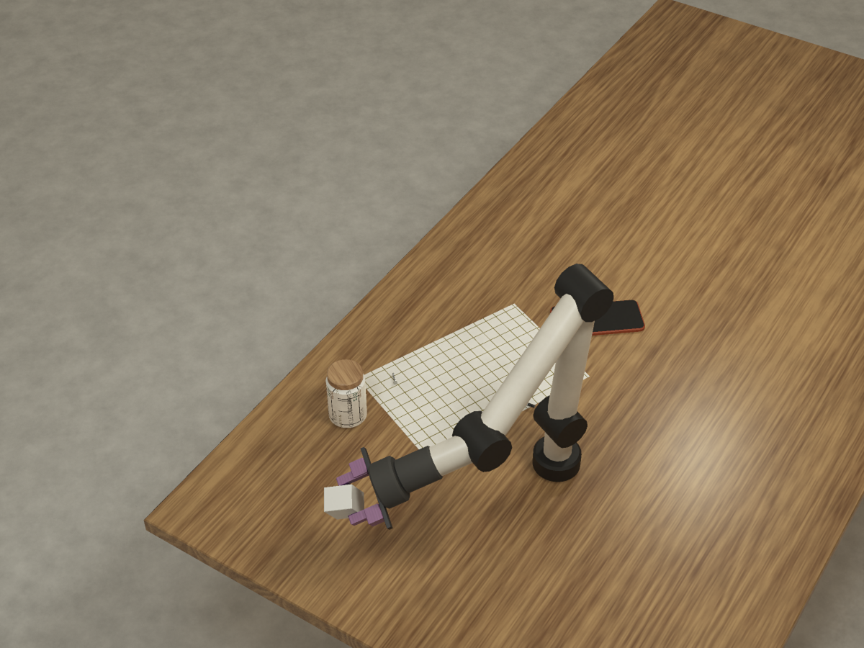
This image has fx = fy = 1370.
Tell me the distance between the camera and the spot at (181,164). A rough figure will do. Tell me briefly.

3.8 m from the camera.

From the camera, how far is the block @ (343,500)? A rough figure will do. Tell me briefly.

1.9 m.

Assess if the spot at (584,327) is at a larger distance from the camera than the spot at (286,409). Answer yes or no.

No.

